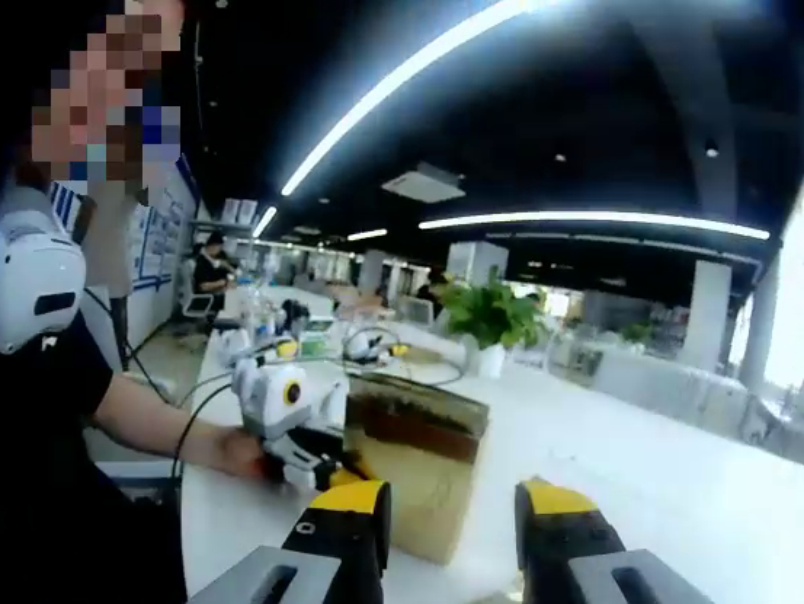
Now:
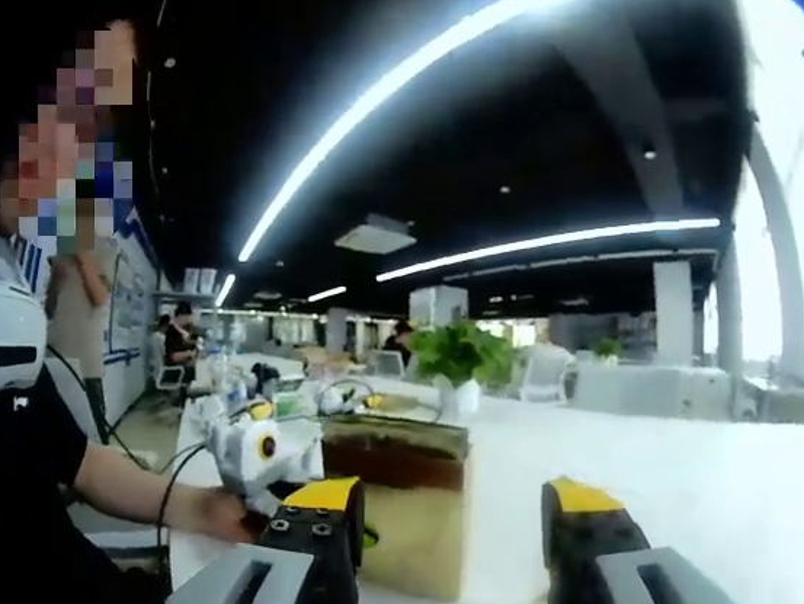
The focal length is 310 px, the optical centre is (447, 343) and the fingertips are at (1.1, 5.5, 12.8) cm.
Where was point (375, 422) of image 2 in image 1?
[401, 385]
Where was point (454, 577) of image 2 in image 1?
[450, 544]
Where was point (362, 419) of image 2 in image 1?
[389, 380]
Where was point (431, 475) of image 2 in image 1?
[446, 445]
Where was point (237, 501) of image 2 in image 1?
[255, 442]
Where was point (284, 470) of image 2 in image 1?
[305, 417]
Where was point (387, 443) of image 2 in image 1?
[410, 408]
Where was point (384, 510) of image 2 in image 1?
[395, 469]
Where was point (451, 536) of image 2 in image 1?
[454, 505]
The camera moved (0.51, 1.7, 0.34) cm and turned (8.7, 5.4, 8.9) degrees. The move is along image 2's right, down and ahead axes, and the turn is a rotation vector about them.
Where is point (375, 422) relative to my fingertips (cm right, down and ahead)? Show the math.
Same point in image 1: (401, 385)
Lens distortion: too large to triangulate
Depth by eye: about 23.8 cm
Right of the camera: about -5.8 cm
Down from the camera: about 6.3 cm
From the fingertips = (right, down, depth) - fingertips = (-5.8, 6.3, 23.8) - (1.1, 5.5, 12.8) = (-6.9, 0.8, 11.0) cm
Would the fingertips close on that exact spot? no
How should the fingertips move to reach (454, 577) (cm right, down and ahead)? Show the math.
Same point in image 1: (450, 544)
Lens distortion: too large to triangulate
Depth by eye: about 20.8 cm
Right of the camera: about 0.5 cm
Down from the camera: about 19.8 cm
From the fingertips = (right, down, depth) - fingertips = (0.5, 19.8, 20.8) - (1.1, 5.5, 12.8) = (-0.6, 14.3, 8.0) cm
Would the fingertips close on that exact spot? no
